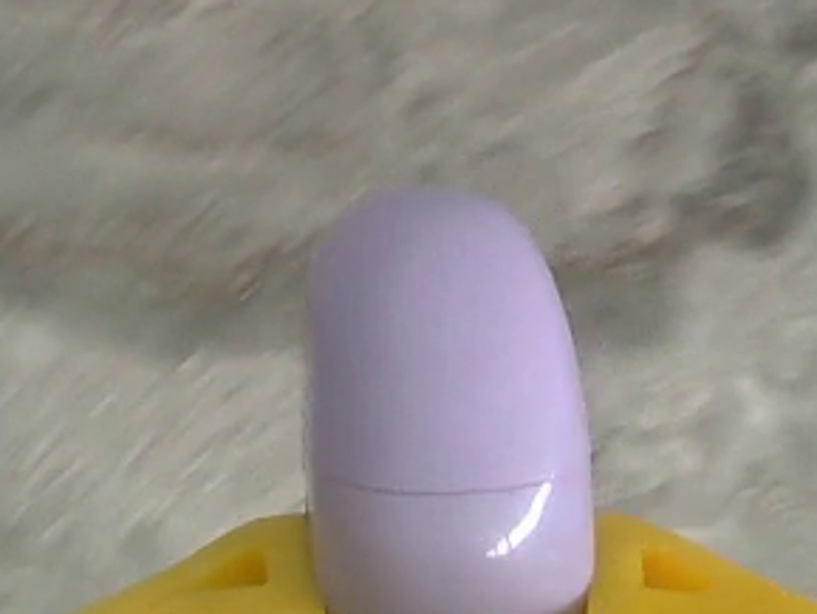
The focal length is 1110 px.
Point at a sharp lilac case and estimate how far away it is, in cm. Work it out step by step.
Location: (448, 459)
Edges: (312, 501), (592, 486)
Apparent size = √((592 - 312)² + (501 - 486)²) = 280 px
Actual size ≈ 1.9 cm
Depth = focal length · actual size / apparent size = 1110 · 1.9 / 280 = 7.5 cm
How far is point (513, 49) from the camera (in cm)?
42.7
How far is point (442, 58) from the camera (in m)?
0.403
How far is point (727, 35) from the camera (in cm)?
51.2
